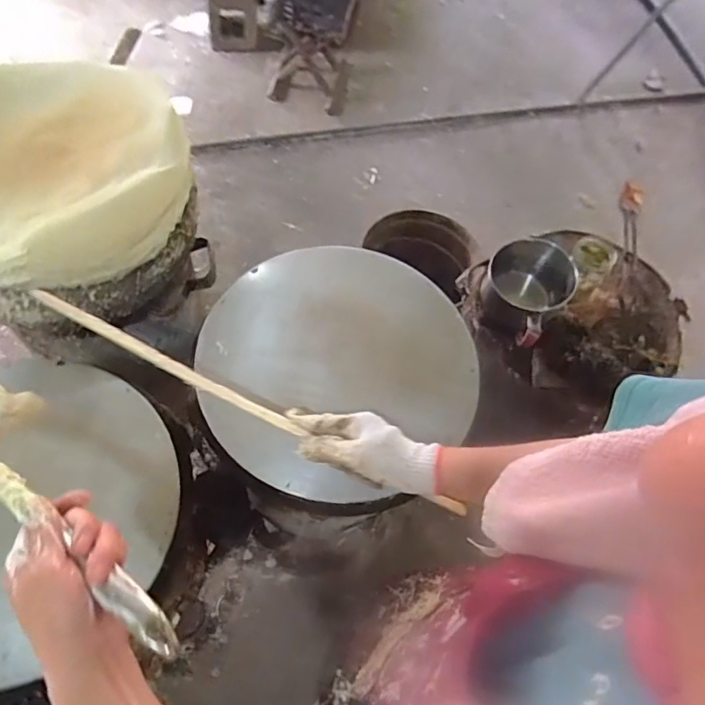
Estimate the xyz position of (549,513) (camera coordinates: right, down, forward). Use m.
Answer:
(0.112, 0.092, 0.305)

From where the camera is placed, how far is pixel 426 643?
0.468m

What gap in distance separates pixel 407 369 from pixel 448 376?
5.9 centimetres

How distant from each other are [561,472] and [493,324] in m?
0.647

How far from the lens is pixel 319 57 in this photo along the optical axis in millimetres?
2216

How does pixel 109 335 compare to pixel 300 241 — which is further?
pixel 300 241

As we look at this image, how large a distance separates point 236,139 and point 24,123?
134.5 centimetres

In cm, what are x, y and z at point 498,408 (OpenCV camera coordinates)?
(24.0, 9.5, 89.4)

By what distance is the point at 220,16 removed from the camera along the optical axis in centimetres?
231.1

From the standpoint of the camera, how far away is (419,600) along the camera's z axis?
0.627m

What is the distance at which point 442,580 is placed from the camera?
2.046ft

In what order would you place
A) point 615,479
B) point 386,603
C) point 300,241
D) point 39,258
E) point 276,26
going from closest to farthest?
point 615,479 → point 39,258 → point 386,603 → point 300,241 → point 276,26

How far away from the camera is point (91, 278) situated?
695 mm

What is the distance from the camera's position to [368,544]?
1.364 metres

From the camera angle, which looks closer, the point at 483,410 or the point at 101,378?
the point at 101,378

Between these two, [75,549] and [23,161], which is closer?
[75,549]

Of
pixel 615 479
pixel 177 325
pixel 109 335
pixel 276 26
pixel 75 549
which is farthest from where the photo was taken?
pixel 276 26

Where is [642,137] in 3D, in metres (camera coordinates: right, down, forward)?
(1.152, -0.847, 2.298)

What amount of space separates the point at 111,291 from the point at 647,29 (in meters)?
2.553

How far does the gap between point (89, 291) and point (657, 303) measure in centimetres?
98.8

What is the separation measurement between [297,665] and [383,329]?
935mm

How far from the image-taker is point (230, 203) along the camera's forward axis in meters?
1.887

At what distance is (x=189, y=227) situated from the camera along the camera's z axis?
2.732 feet
